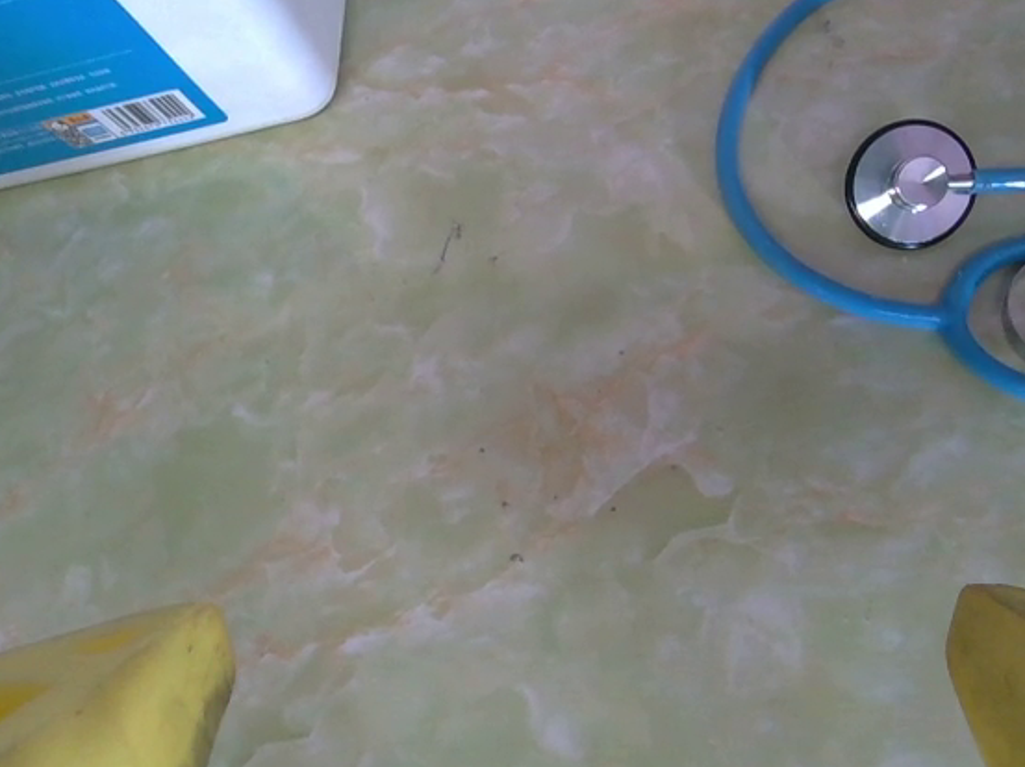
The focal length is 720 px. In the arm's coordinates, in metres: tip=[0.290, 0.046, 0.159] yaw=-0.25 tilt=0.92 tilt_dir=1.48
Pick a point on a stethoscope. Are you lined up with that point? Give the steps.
Stethoscope: at (912, 180)
Going straight down, the gripper lands at: (690, 677)
Gap right in the image ≈ 0.094 m
Gap up in the image ≈ 0.155 m
Image right, in the arm's axes = (cos(yaw), sin(yaw)) = (cos(-0.25), sin(-0.25)) = (0.969, -0.247)
Image up, in the arm's axes = (-sin(yaw), cos(yaw)) = (0.247, 0.969)
Move = gap right × image right + gap up × image up = 0.094 × (0.969, -0.247) + 0.155 × (0.247, 0.969) = (0.129, 0.127) m
Goal = tip + move = (0.290, 0.046) + (0.129, 0.127) = (0.419, 0.173) m
Length of the move = √(0.129² + 0.127²) = 0.181 m
Lined up (within 0.02 m)? 0.181 ≥ 0.02, so no
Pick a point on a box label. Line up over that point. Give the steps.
Box label: at (76, 82)
Going straight down, the gripper lands at: (690, 677)
Gap right in the image ≈ -0.240 m
Gap up in the image ≈ 0.241 m
Image right, in the arm's axes = (cos(yaw), sin(yaw)) = (cos(-0.25), sin(-0.25)) = (0.969, -0.247)
Image up, in the arm's axes = (-sin(yaw), cos(yaw)) = (0.247, 0.969)
Move = gap right × image right + gap up × image up = -0.240 × (0.969, -0.247) + 0.241 × (0.247, 0.969) = (-0.173, 0.293) m
Goal = tip + move = (0.290, 0.046) + (-0.173, 0.293) = (0.117, 0.339) m
Length of the move = √((-0.173)² + 0.293²) = 0.340 m
Lined up before moving (within 0.02 m)? 0.340 ≥ 0.02, so no
